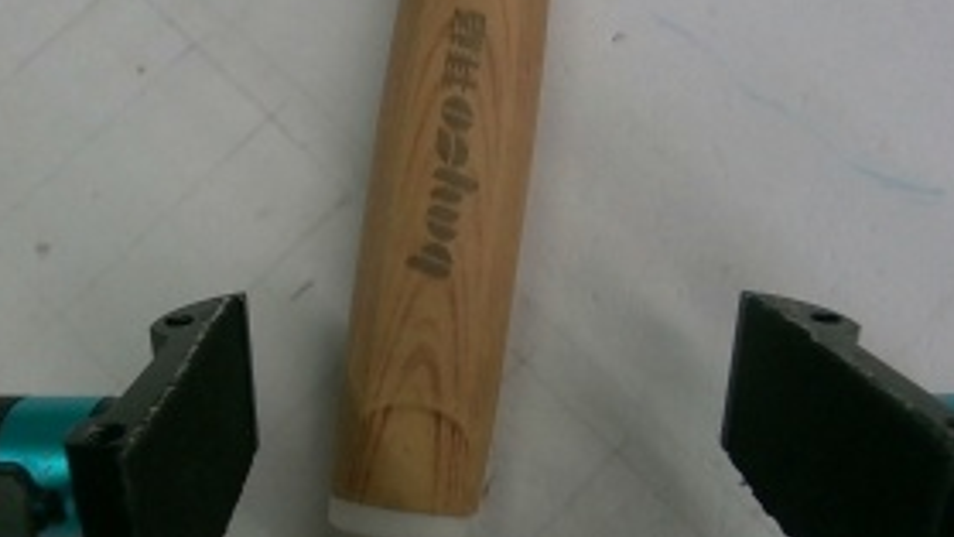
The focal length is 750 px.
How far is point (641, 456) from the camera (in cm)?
11.3
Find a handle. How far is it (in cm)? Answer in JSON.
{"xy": [466, 56], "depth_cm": 10.5}
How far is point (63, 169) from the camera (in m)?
0.126
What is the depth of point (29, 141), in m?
0.128
